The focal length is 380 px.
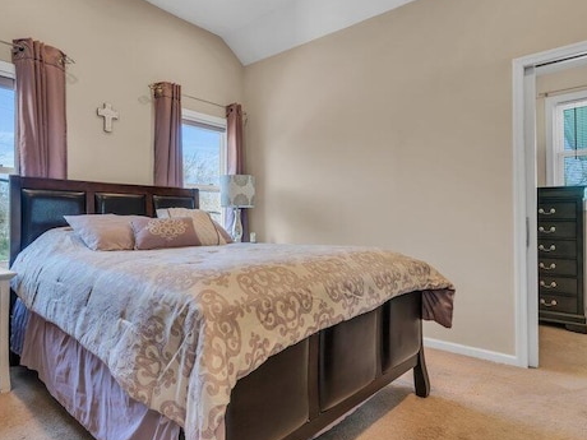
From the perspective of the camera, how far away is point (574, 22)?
278cm

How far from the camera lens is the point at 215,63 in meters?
4.28

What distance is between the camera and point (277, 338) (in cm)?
130

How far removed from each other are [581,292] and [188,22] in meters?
4.72

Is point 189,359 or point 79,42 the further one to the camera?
point 79,42

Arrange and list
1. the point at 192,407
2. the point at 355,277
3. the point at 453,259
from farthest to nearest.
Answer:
the point at 453,259
the point at 355,277
the point at 192,407

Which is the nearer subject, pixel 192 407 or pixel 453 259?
pixel 192 407

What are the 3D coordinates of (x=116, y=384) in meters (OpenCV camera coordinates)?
(-0.73, 0.67, 1.46)

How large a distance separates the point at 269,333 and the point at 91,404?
1.01 meters

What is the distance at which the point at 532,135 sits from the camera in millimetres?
2968

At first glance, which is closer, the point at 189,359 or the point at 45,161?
the point at 189,359

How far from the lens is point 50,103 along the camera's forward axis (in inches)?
107

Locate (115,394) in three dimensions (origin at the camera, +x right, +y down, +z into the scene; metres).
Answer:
(-0.73, 0.72, 1.47)

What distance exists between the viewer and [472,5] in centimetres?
312

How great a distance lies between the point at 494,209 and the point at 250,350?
252 cm

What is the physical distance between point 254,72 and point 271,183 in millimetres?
1386

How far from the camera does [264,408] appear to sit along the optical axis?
1338mm

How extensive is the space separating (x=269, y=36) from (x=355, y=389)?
12.2ft

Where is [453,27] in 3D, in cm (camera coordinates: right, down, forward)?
(127, -156, 321)

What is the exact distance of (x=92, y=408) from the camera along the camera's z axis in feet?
5.25

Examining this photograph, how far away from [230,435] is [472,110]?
9.65ft

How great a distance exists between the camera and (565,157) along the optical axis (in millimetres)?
4408

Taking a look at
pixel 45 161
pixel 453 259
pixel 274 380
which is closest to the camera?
pixel 274 380
